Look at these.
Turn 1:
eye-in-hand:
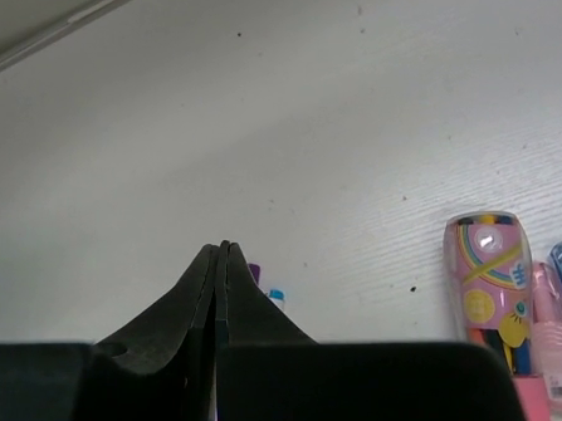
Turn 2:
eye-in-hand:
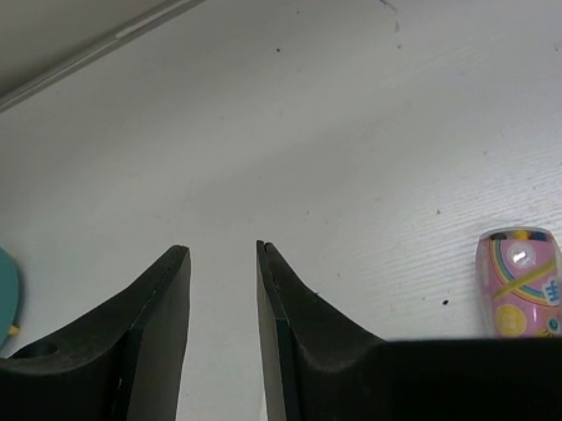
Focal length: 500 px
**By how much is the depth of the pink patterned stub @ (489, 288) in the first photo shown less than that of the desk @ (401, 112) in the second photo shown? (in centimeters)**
11.8 cm

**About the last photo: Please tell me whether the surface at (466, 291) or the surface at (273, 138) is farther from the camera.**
the surface at (273, 138)

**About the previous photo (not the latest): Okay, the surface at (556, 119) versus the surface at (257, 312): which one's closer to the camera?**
the surface at (257, 312)

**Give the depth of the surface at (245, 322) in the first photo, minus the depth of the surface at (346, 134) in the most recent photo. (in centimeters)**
-33.6 cm

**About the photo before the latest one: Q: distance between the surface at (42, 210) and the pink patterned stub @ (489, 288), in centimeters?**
40.4 cm

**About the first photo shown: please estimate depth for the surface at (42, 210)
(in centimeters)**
47.8 cm

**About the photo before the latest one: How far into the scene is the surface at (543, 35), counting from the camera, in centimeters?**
37.0 cm

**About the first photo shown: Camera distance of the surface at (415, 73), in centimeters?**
39.4 cm

